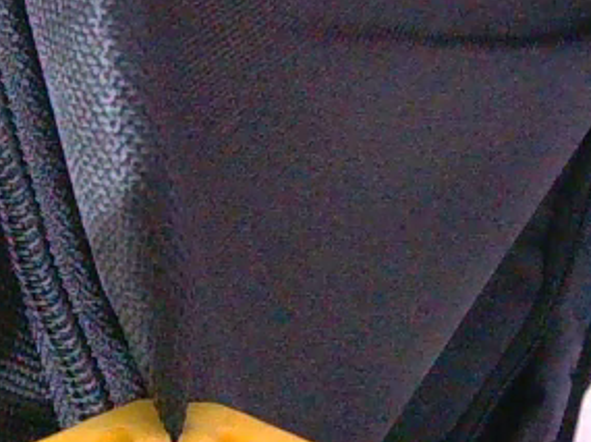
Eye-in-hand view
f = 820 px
Tell me by how much the surface at column 438, row 218 is farther from the camera than the surface at column 115, row 231. (Unit: cm)
Approx. 12.3 cm.
distance from the surface at column 115, row 231 to the surface at column 395, row 241, in cm?
Approx. 11.9 cm.
Find the distance between the surface at column 104, row 326 and the camera. (Unit: cm)
Approx. 9.9 cm.
Need to know the nearer one: the surface at column 548, row 125 or the surface at column 395, row 241.
The surface at column 395, row 241.
Roughly how far is the surface at column 438, row 218 from the surface at column 104, row 326 in the actual scene, in cm?
Approx. 13.3 cm.
How far away does the surface at column 15, row 343 sit from the point where this was shot, in cm?
Approx. 10.7 cm.
how far away is the surface at column 15, row 343 from the surface at column 164, row 380
(Unit: cm)
Approx. 2.7 cm.
